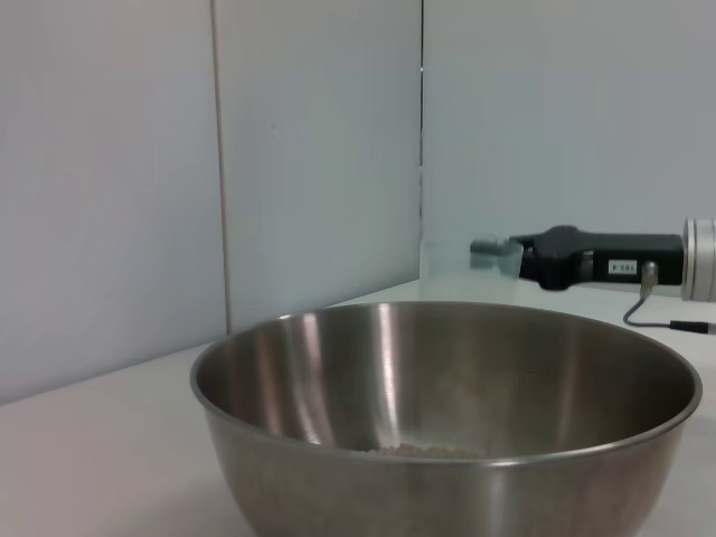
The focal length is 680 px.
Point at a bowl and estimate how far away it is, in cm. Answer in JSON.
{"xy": [401, 418], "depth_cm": 39.5}
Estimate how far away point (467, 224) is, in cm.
97.1
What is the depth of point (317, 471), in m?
0.219
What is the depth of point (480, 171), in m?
0.941
